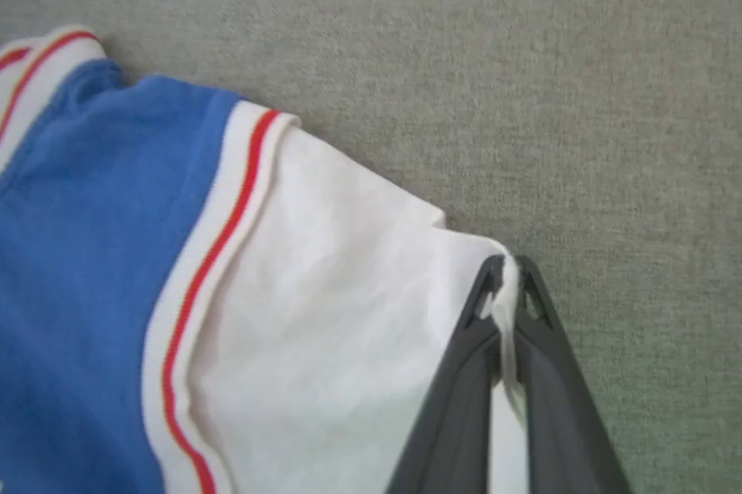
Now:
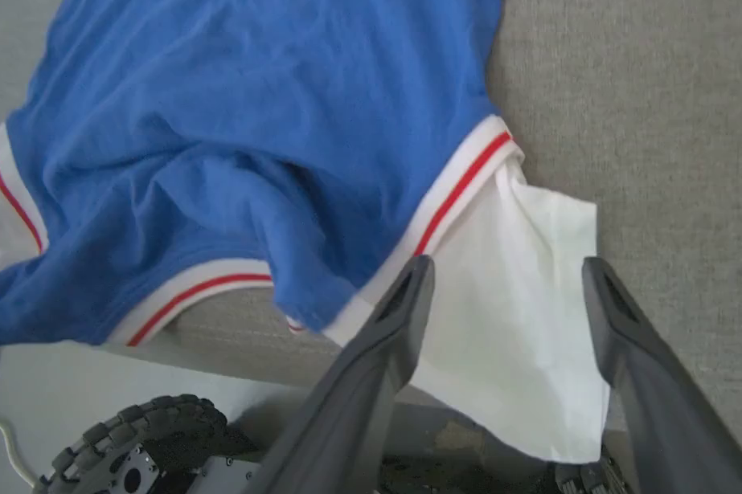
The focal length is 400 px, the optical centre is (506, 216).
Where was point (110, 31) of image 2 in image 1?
out of view
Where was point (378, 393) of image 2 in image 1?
on the gripper
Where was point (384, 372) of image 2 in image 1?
on the gripper
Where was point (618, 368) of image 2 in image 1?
on the gripper
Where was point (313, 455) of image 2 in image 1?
on the gripper
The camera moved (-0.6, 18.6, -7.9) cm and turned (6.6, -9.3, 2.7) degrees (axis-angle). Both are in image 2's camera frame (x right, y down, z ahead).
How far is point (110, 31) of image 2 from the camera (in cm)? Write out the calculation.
Same point in image 1: out of view, so can't triangulate
Estimated depth ≈ 25.4 cm
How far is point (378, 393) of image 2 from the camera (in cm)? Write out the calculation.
Same point in image 1: it moves with the camera, so can't triangulate
Estimated depth ≈ 7.1 cm
